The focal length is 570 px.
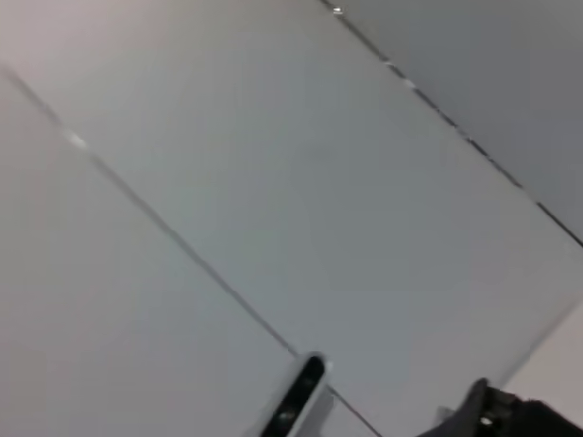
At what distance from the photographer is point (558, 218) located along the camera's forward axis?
2.774 ft

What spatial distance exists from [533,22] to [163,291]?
0.582 m

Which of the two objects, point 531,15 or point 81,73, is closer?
point 531,15

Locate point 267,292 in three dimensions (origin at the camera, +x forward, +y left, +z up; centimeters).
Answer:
(82.7, 3.4, -10.7)

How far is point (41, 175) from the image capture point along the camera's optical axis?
0.824 m

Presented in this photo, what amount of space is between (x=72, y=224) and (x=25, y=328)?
0.158 metres

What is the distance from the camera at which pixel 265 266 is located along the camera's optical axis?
82.9 centimetres

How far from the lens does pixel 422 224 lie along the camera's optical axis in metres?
0.845

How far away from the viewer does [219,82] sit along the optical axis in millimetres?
849

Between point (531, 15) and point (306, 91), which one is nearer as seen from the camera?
point (531, 15)

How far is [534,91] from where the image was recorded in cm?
69.8

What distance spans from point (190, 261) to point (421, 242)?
1.115ft

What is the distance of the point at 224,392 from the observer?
817mm

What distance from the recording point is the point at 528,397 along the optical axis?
2.574ft

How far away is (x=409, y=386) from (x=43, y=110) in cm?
66.1

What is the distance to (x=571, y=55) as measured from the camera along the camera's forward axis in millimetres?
628

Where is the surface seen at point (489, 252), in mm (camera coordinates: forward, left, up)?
(849, -293, -50)

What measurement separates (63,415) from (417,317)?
1.696 feet

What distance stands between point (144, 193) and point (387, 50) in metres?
0.415

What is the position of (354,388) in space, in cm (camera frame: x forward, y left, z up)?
(82.6, -9.1, -24.5)
